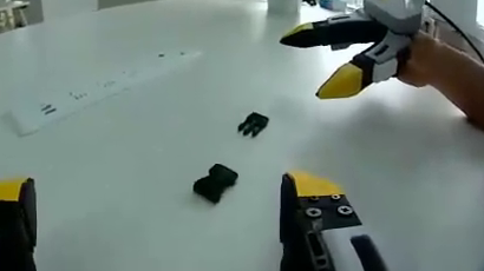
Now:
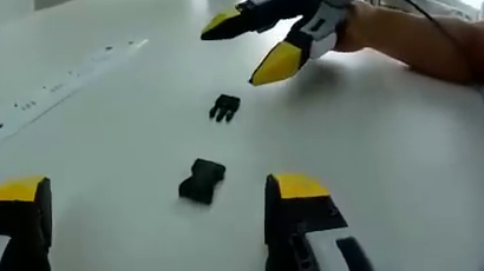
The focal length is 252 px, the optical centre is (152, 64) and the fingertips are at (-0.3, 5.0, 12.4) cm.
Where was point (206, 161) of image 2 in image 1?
[223, 167]
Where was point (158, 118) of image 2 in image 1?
[193, 124]
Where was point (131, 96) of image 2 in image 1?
[175, 101]
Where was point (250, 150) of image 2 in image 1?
[269, 164]
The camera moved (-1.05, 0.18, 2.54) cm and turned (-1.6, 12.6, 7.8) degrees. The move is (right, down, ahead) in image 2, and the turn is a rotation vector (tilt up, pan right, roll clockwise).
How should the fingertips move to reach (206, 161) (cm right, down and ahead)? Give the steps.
Same point in image 1: (223, 167)
Lens distortion: too large to triangulate
Depth by eye ≈ 14.9 cm
Right of the camera ≈ 3.5 cm
Down from the camera ≈ 6.2 cm
Offset = (right, down, depth) - fingertips = (3.5, 6.2, 14.9) - (-0.3, 5.0, 12.4) = (3.8, 1.2, 2.5) cm
Between the fingers? no
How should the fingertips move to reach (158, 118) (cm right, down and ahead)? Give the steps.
Same point in image 1: (193, 124)
Lens distortion: too large to triangulate
Depth by eye ≈ 20.8 cm
Right of the camera = (x - centre x) × depth / focal length = (158 - 152) × 20.8 / 252 = 0.5 cm
Down from the camera = (y - centre y) × depth / focal length = (118 - 64) × 20.8 / 252 = 4.5 cm
Offset = (right, down, depth) - fingertips = (0.5, 4.5, 20.8) - (-0.3, 5.0, 12.4) = (0.8, -0.5, 8.4) cm
Between the fingers? no
